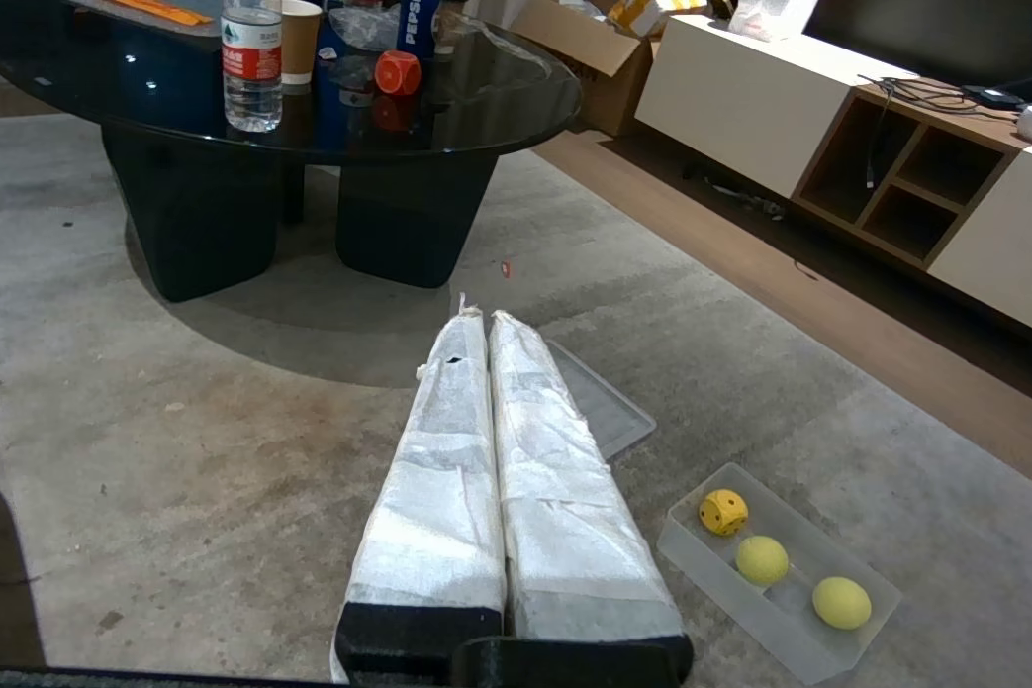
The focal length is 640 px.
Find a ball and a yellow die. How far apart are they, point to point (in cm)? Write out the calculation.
Ball: at (843, 605), depth: about 84.8 cm
Yellow die: at (724, 511), depth: about 94.2 cm
Gap across the image: about 15.6 cm
Depth gap = 94.2 - 84.8 = 9.4 cm
Distance = sqrt(gap across the image^2 + depth gap^2) = sqrt(15.6^2 + 9.4^2) = 18.2 cm
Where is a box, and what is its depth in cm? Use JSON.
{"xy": [606, 55], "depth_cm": 220.7}
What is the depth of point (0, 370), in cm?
99.8
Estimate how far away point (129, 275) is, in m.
1.24
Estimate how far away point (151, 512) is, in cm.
85.0
